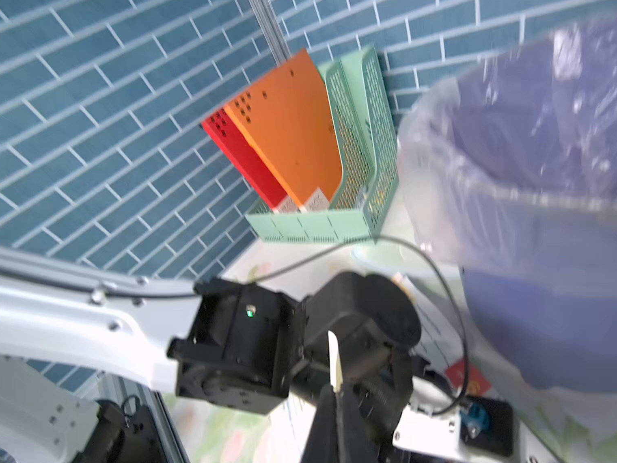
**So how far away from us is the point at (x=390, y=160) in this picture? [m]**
Approximately 0.620 meters.

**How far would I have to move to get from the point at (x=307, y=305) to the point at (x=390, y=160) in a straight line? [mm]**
Approximately 507 millimeters.

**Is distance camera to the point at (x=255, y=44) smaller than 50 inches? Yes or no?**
Yes.

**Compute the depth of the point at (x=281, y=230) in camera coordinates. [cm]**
Approximately 69.0 centimeters.

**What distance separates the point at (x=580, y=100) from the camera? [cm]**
Approximately 26.2 centimeters.

